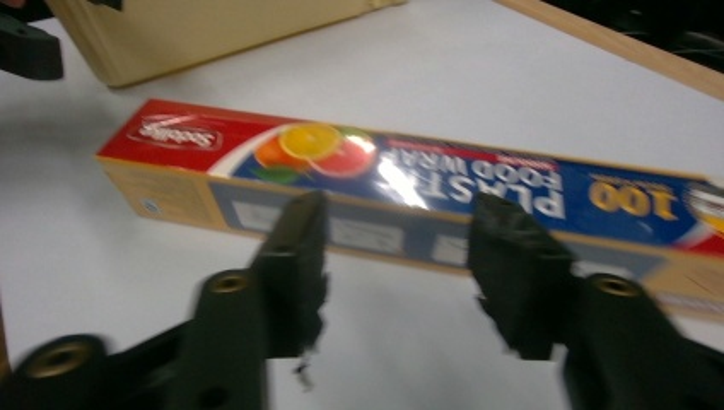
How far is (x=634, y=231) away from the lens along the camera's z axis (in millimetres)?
157

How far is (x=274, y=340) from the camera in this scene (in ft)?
0.259

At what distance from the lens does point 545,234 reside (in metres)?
0.079

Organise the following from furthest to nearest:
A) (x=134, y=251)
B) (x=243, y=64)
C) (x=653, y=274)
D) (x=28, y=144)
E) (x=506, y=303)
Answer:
(x=243, y=64)
(x=28, y=144)
(x=134, y=251)
(x=653, y=274)
(x=506, y=303)

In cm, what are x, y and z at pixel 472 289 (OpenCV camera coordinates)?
(6.0, 4.6, 20.2)

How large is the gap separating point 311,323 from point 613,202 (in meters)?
0.151

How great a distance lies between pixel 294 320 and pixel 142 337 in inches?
5.81

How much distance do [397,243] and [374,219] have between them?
2.2 centimetres

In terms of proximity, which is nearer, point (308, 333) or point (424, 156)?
point (308, 333)

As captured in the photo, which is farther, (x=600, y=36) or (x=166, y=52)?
(x=600, y=36)

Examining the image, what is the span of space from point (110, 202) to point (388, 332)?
0.635ft

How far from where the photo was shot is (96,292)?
0.198 meters

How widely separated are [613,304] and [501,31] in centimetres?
39.8

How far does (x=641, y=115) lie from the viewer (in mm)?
303

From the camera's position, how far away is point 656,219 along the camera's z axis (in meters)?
0.160

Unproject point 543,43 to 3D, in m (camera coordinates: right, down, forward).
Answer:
(0.186, -0.164, 0.376)

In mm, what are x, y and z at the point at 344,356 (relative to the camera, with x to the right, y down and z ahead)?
(-8, 73, 180)

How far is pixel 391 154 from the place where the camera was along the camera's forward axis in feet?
0.609

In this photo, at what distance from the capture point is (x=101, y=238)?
0.219 m

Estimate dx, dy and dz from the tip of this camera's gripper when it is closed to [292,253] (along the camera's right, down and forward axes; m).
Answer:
(-0.022, 0.003, -0.039)

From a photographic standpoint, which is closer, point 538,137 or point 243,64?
point 538,137

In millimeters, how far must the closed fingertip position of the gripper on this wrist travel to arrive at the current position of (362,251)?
98

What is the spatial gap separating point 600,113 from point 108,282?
36.9cm

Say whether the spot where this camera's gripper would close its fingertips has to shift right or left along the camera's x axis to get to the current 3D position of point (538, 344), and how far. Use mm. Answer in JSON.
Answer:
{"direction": "right", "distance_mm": 29}

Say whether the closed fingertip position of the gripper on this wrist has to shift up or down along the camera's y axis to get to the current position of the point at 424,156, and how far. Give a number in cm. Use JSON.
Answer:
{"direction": "up", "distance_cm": 3.1}

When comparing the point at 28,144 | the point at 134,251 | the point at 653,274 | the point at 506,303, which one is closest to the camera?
the point at 506,303

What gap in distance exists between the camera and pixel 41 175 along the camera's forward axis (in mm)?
250
